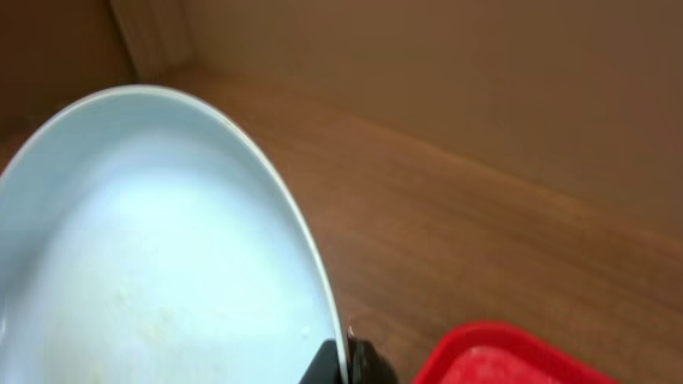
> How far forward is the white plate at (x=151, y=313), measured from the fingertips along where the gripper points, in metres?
Looks like 0.025 m.
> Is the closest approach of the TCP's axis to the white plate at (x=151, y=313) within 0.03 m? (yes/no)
no
